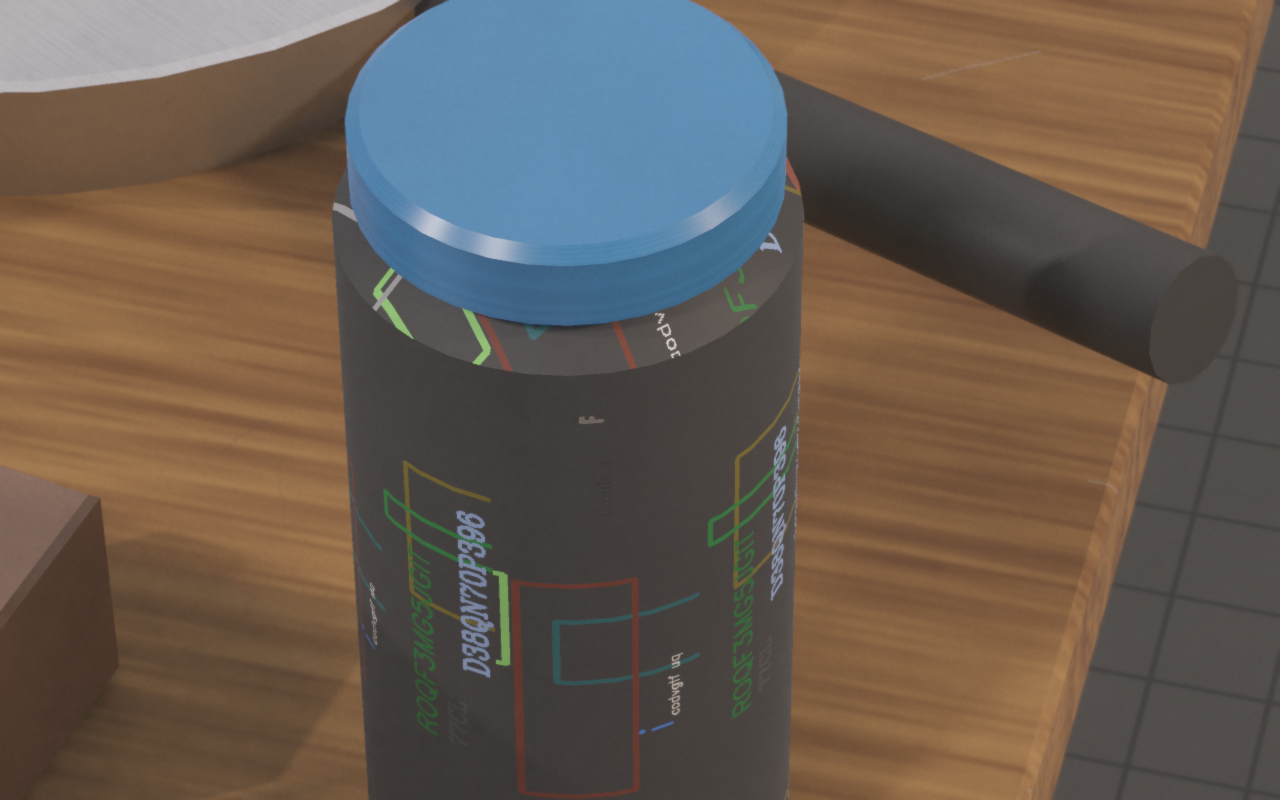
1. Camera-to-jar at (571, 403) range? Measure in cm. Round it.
~68 cm
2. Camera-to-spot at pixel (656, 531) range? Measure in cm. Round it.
~71 cm
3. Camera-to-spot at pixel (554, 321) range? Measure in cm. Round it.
~68 cm
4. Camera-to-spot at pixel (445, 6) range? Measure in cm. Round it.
~71 cm
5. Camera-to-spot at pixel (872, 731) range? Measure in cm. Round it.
~81 cm
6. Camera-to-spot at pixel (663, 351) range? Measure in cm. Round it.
~68 cm
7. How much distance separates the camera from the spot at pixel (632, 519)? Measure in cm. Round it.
~70 cm
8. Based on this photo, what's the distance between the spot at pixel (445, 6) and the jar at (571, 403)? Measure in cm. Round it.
~6 cm
